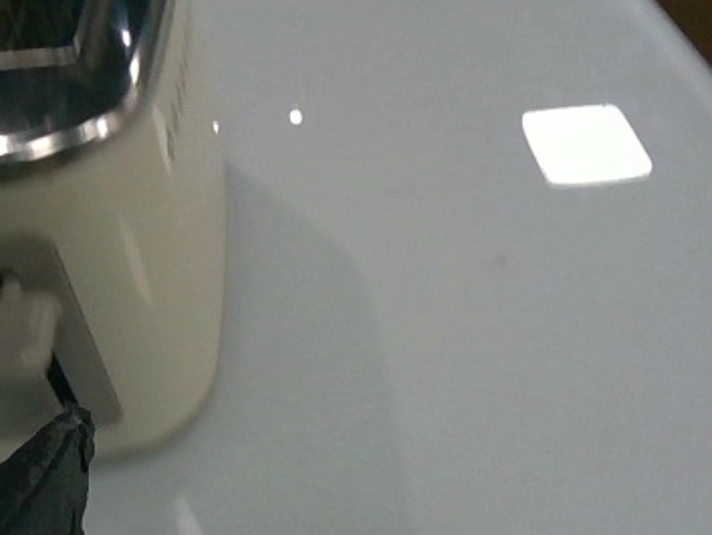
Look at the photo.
the spot at pixel (x=164, y=95) observed depth (inches) = 11
the spot at pixel (x=553, y=93) range from camera (inches) = 22
the spot at pixel (x=156, y=388) to the spot at pixel (x=164, y=95) dist (inches) = 5
deeper object, the spot at pixel (x=156, y=388) vs the spot at pixel (x=464, y=152) = spot at pixel (x=464, y=152)
the spot at pixel (x=630, y=156) z distance from camera (inches) = 20
